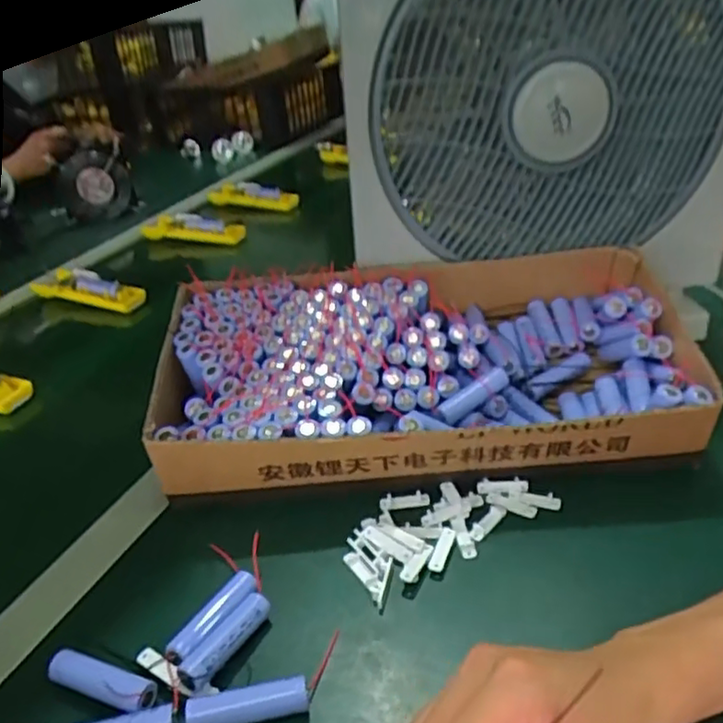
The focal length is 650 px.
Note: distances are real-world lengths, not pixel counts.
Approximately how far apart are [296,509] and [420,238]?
0.286m

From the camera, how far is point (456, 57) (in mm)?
537

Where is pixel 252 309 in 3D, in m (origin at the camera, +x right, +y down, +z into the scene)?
(-0.096, -0.046, 0.576)

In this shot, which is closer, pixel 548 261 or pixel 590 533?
pixel 590 533

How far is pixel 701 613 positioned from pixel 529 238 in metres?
0.410

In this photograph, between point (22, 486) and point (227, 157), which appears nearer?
point (22, 486)

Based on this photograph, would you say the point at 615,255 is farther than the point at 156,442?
Yes

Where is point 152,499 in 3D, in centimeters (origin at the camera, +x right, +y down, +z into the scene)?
(-16.1, 10.7, 50.3)

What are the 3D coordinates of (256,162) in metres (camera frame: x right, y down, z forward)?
(-0.230, -0.436, 1.429)

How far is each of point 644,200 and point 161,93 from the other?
1180 millimetres

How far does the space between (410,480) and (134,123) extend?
153.3cm

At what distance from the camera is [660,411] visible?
0.456 meters

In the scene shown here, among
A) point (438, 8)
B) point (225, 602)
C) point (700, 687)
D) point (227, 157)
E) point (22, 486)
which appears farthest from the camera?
point (227, 157)

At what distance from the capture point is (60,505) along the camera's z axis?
68.6 centimetres

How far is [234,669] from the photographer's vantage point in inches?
15.24

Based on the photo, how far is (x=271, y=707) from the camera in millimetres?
351

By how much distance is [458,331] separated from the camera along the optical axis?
580 millimetres

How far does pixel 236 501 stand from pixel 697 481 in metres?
0.349

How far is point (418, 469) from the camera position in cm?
48.2

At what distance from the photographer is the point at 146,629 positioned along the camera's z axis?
0.417 metres

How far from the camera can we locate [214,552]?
460 millimetres

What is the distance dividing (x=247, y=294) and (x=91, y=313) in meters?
0.367

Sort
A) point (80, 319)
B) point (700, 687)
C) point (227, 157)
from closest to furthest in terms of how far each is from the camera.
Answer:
point (700, 687), point (80, 319), point (227, 157)
